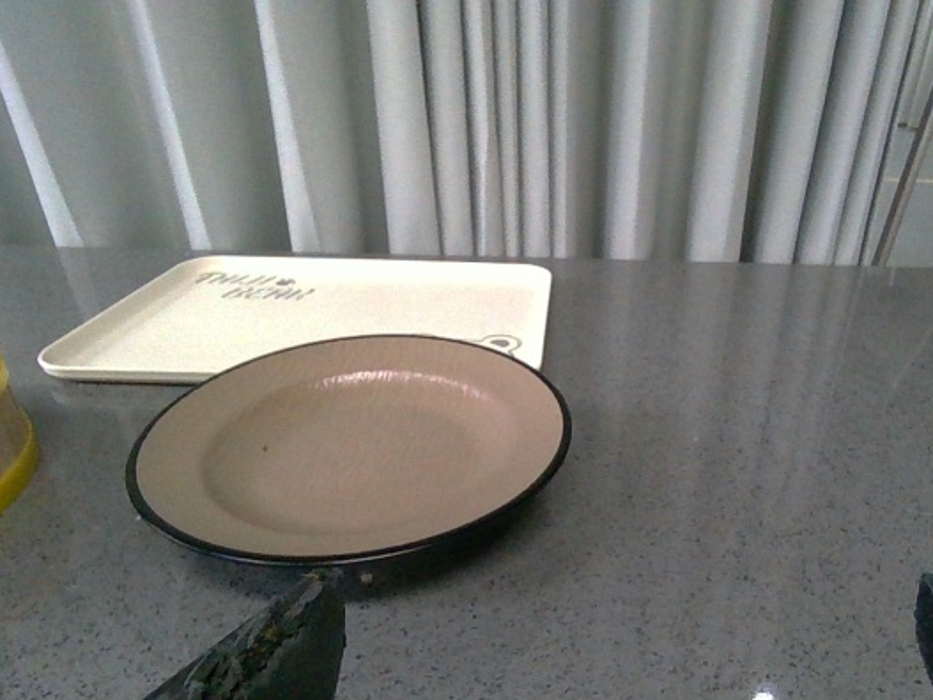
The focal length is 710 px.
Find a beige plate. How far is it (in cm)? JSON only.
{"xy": [351, 451], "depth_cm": 41.5}
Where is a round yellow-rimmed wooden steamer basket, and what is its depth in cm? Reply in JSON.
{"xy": [13, 433], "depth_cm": 40.0}
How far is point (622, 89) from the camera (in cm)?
72.2
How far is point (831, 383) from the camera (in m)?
0.543
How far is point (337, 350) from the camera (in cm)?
46.7
